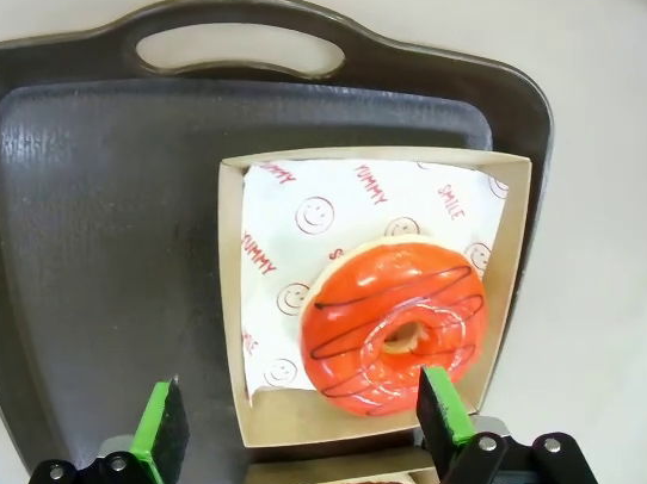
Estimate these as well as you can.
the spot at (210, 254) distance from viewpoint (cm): 20.4
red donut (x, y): (395, 327)
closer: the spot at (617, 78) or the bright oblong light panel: Can't see any bright oblong light panel
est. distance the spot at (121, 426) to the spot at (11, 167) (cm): 16.2
